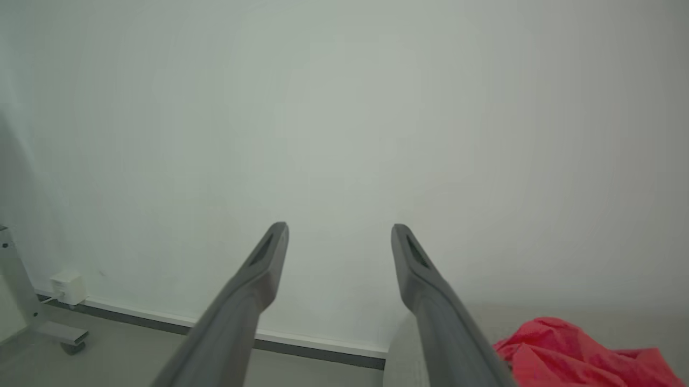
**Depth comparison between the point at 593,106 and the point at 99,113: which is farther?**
the point at 99,113

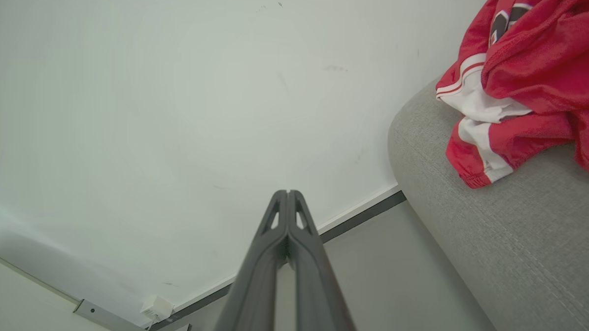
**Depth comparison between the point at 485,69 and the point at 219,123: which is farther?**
the point at 219,123

